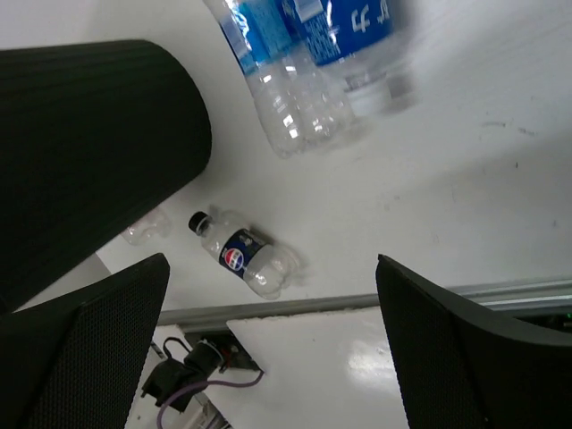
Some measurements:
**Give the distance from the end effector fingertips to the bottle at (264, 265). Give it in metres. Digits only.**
0.279

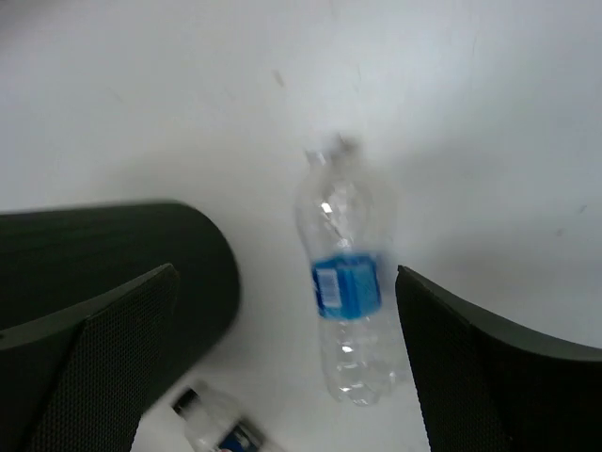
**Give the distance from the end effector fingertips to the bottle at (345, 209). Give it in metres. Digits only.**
0.208

